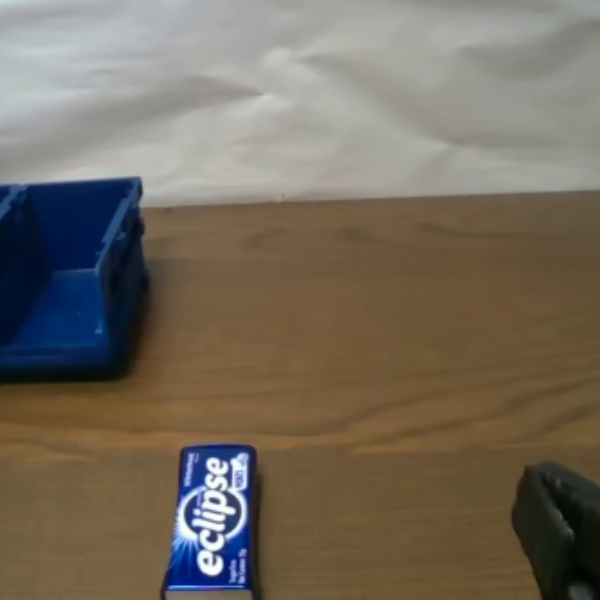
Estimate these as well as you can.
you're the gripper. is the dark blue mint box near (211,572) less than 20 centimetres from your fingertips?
yes
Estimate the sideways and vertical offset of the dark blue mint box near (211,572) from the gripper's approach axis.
1.6 centimetres left; 14.6 centimetres down
